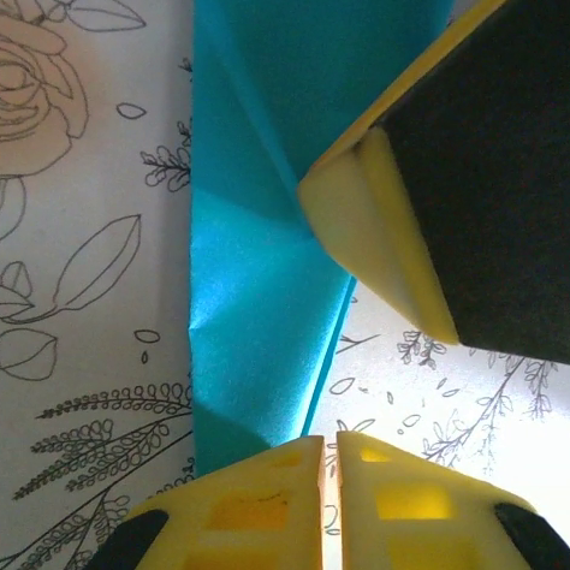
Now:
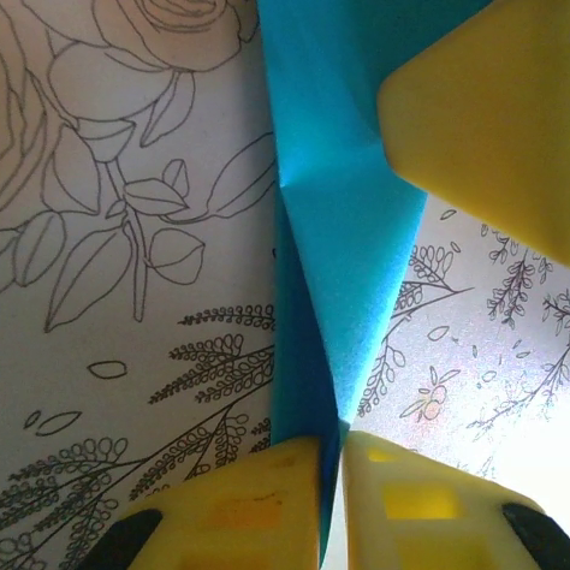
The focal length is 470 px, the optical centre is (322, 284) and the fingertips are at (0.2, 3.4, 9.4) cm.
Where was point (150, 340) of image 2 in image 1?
[8, 439]
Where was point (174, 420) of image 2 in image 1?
[45, 512]
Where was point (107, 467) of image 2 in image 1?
out of view
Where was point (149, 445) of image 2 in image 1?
[19, 540]
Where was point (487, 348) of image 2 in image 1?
[405, 392]
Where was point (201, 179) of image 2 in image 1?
[44, 277]
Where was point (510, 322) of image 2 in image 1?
[430, 363]
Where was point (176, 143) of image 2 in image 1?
[11, 247]
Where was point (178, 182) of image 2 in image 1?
[19, 283]
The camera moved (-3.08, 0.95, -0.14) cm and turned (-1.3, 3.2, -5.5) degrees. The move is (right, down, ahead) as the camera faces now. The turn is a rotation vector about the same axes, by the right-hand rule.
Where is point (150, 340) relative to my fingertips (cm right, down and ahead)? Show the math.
Match in image 1: (8, 439)
Lens distortion: small
Corrected for the turn = (8, 439) rotated by (1.3, -3.2, 5.5) degrees = (-43, 400)
Shift in x = -43 - 150 = -193 px
Pixels from centre = -43 - 322 = -365 px
Depth = (focal length * move right - pixels from centre * move ahead) / shift = (470 * (-3.08) - (-365) * (-0.14)) / (-193) = (-1447.6 - 51.1) / (-193) = -1498.7 / (-193) = 7.8 cm
Right of the camera = (x - centre x) * depth / focal length = (150 - 322) * 7.8 / 470 = -2.9 cm
Down from the camera = (y - centre y) * depth / focal length = (340 - 284) * 7.8 / 470 = 0.9 cm
From the fingertips = (right, down, depth) - fingertips = (-2.9, 0.9, 7.8) - (0.2, 3.4, 9.4) = (-3.1, -2.5, -1.6) cm
Would the fingertips close on that exact spot? no
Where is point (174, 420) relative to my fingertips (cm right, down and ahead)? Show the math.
Match in image 1: (45, 512)
Lens distortion: small
Corrected for the turn = (45, 512) rotated by (1.3, -3.2, 5.5) degrees = (-9, 478)
Shift in x = -9 - 174 = -183 px
Pixels from centre = -9 - 322 = -331 px
Depth = (focal length * move right - pixels from centre * move ahead) / shift = (470 * (-3.08) - (-331) * (-0.14)) / (-183) = (-1447.6 - 46.34) / (-183) = -1493.94 / (-183) = 8.2 cm
Right of the camera = (x - centre x) * depth / focal length = (174 - 322) * 8.2 / 470 = -2.6 cm
Down from the camera = (y - centre y) * depth / focal length = (420 - 284) * 8.2 / 470 = 2.4 cm
From the fingertips = (right, down, depth) - fingertips = (-2.6, 2.4, 8.2) - (0.2, 3.4, 9.4) = (-2.8, -1.0, -1.2) cm
Would the fingertips close on that exact spot? maybe
